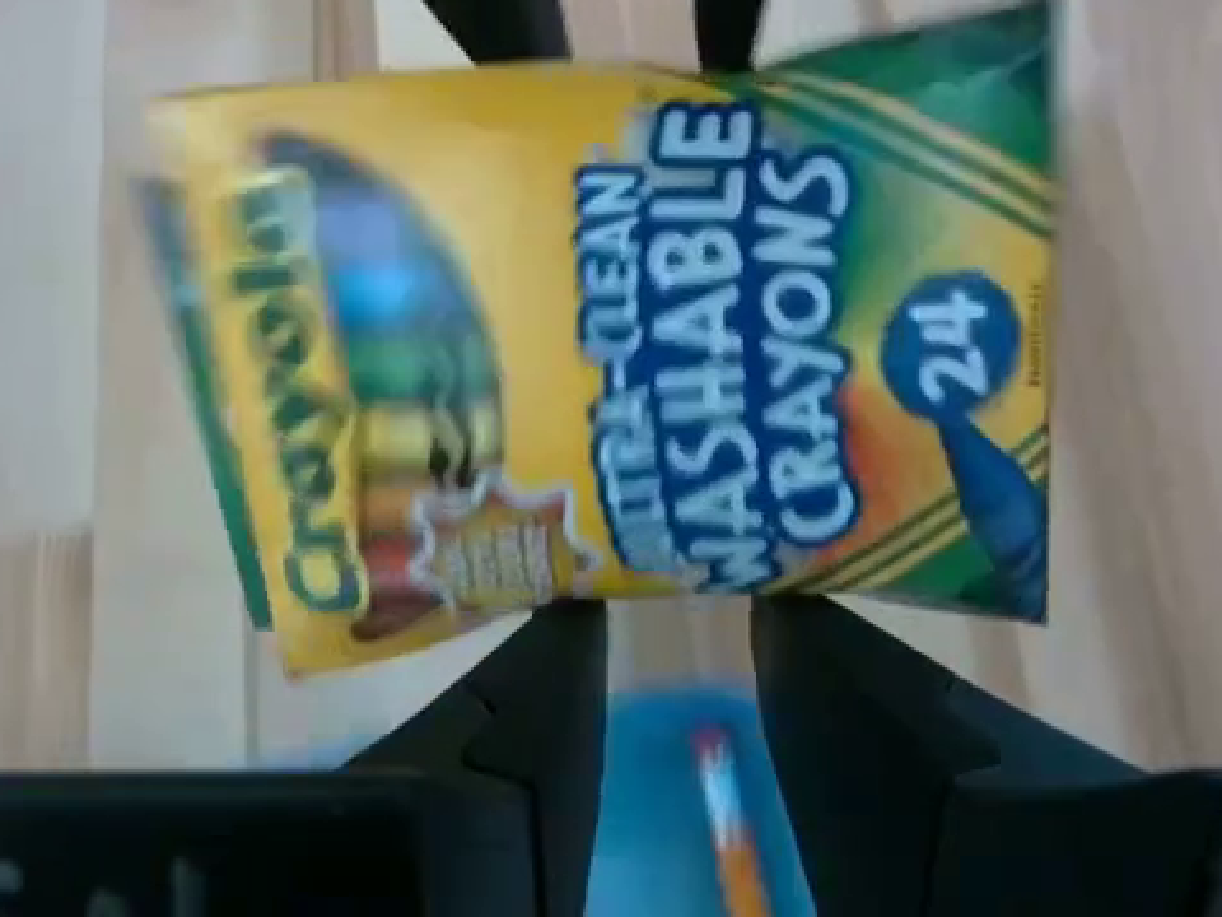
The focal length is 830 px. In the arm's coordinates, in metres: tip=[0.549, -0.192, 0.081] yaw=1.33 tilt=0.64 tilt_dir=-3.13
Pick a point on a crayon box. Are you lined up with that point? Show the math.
Crayon box: pixel (619, 357)
Going straight down, the gripper lands at: (677, 610)
Offset right in the picture ≈ 0.000 m
Offset up in the picture ≈ 0.017 m
Picture right, in the arm's axes = (cos(yaw), sin(yaw)) = (cos(1.33), sin(1.33)) = (0.238, 0.971)
Picture up, in the arm's axes = (-sin(yaw), cos(yaw)) = (-0.971, 0.238)
Move = offset right × picture right + offset up × picture up = 0.000 × (0.238, 0.971) + 0.017 × (-0.971, 0.238) = (-0.017, 0.004) m
Target = tip + move = (0.549, -0.192) + (-0.017, 0.004) = (0.532, -0.188) m
Length of the move = √((-0.017)² + 0.004²) = 0.017 m
Lined up (within 0.02 m)? 0.017 < 0.02, so yes
